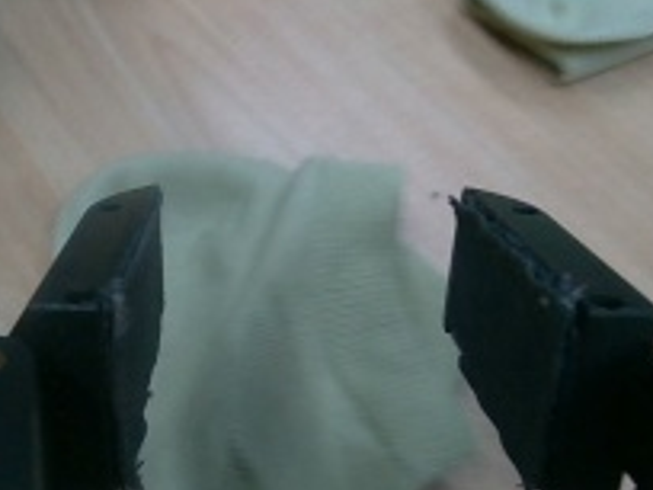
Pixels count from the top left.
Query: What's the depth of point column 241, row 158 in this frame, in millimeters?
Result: 164 millimeters.
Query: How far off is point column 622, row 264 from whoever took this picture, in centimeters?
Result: 17.5 centimeters.
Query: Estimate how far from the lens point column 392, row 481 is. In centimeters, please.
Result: 11.2 centimeters.
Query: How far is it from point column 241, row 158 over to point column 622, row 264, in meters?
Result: 0.094 meters.
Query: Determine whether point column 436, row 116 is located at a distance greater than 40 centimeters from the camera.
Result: No.
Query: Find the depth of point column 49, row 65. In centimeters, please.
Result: 17.5 centimeters.
